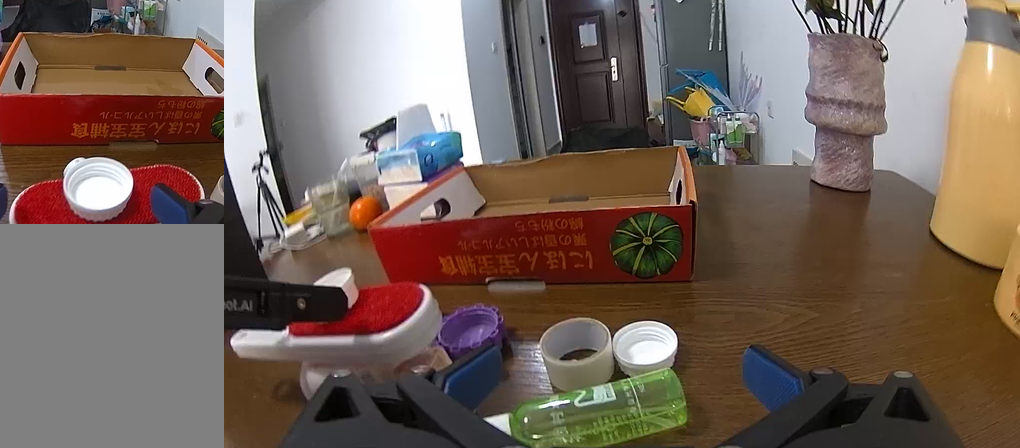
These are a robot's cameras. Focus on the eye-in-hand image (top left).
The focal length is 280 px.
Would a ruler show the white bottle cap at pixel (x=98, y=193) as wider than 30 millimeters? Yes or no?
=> yes
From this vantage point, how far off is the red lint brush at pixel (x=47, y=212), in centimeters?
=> Approximately 16.6 centimeters.
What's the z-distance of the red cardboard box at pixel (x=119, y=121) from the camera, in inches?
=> I'd say 12.3 inches.
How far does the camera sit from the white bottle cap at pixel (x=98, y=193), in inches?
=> It's 6.3 inches away.
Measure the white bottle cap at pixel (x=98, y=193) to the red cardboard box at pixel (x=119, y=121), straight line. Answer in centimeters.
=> About 16.0 centimeters.
